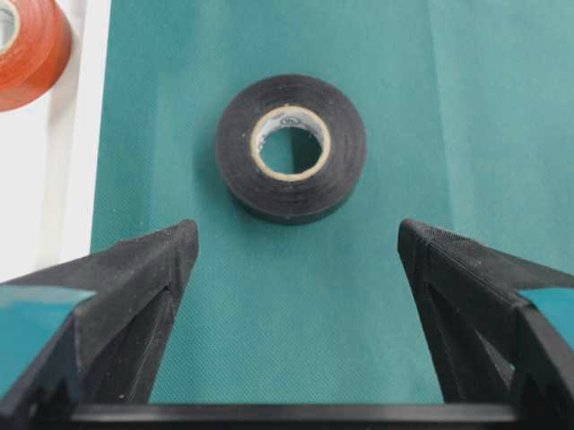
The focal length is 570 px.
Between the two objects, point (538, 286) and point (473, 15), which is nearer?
point (538, 286)

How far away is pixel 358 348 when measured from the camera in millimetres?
255

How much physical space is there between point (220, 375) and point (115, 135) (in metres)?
0.13

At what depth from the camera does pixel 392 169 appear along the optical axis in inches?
10.89

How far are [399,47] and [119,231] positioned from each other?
16.8cm

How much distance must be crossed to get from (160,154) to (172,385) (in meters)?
0.11

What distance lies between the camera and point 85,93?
0.807ft

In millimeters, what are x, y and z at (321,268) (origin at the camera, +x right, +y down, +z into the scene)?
(20, 26, 265)

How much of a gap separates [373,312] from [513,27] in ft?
0.55

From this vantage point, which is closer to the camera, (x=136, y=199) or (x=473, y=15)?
(x=136, y=199)

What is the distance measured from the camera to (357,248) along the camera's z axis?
10.50 inches

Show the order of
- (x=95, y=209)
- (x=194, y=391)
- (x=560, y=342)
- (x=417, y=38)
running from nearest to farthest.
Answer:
(x=560, y=342) < (x=194, y=391) < (x=95, y=209) < (x=417, y=38)

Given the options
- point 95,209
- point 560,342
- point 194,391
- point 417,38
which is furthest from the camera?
point 417,38

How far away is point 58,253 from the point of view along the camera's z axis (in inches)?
10.54

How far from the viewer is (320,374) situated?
25.2 cm

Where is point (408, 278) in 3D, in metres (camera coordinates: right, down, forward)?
(0.035, 0.018, 0.155)

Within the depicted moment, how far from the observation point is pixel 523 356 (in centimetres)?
8.7

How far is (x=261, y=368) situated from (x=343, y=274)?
57 millimetres

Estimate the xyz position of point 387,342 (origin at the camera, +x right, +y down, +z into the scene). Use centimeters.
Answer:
(4.9, 5.9, 25.5)

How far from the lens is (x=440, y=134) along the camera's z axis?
28.1 cm

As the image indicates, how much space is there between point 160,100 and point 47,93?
5.8 cm

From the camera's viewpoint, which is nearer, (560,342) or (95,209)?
(560,342)

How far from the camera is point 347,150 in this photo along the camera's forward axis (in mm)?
260
